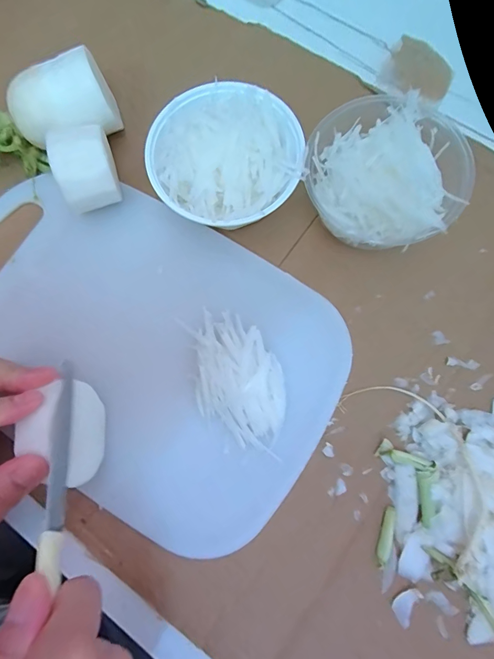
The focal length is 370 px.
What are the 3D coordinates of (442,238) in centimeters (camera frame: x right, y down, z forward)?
(15.5, -7.2, 29.6)

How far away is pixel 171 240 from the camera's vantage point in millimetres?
302

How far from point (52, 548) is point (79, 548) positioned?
78 millimetres

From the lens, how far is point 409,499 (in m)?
0.26

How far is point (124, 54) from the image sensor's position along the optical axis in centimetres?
34.7

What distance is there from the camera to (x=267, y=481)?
0.26m

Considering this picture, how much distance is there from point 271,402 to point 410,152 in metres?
0.19

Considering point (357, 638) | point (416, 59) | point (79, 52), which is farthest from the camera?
point (416, 59)

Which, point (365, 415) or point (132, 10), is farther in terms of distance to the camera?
point (132, 10)

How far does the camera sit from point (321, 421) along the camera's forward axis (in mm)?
268

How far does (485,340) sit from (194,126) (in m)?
0.26

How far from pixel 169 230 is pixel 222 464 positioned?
187 mm

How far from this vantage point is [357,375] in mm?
277

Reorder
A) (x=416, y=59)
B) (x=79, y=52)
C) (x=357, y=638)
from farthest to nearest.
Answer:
(x=416, y=59), (x=79, y=52), (x=357, y=638)

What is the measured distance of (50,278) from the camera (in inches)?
11.72

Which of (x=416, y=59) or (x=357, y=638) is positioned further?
(x=416, y=59)

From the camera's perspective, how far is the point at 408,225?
251 millimetres

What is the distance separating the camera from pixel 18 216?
31.3 centimetres

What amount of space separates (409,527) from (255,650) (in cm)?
13.0

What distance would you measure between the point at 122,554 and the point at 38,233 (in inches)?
9.94

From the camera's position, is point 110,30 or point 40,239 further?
point 110,30

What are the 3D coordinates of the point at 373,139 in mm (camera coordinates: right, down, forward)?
(86, -129, 255)

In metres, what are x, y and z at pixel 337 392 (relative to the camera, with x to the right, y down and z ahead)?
(0.067, 0.046, 0.273)
